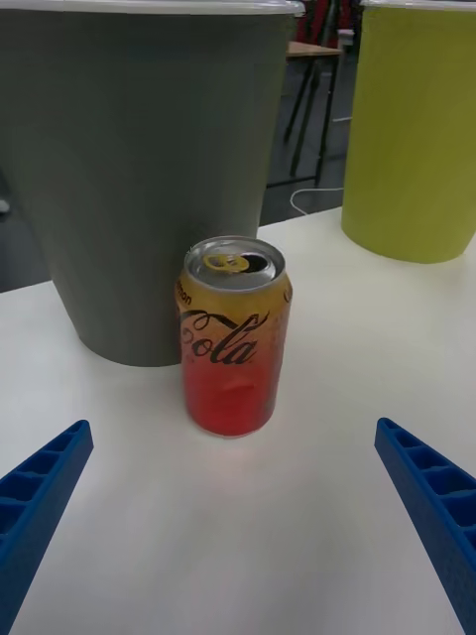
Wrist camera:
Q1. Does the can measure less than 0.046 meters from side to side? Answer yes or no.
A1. No.

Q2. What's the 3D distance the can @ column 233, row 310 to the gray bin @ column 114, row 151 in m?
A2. About 0.096 meters.

